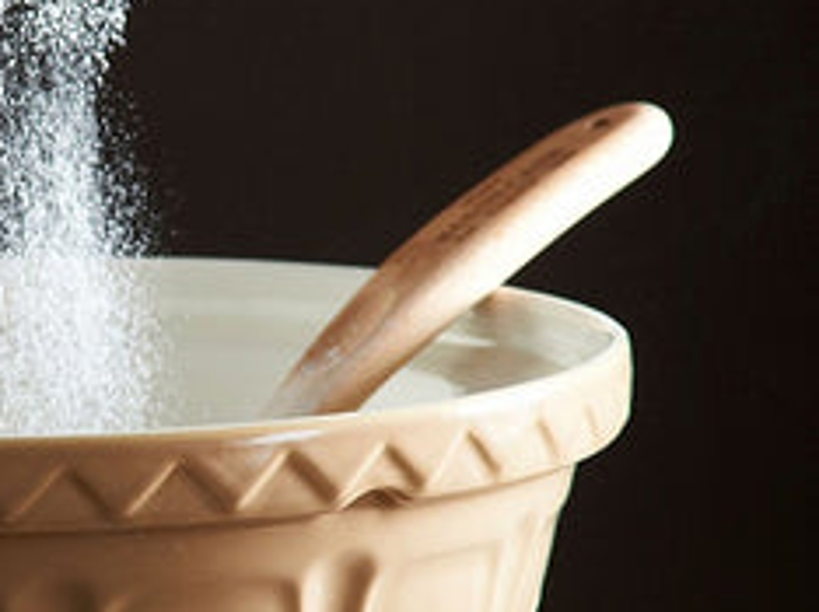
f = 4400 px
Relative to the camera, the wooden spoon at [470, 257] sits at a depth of 1000 millimeters.
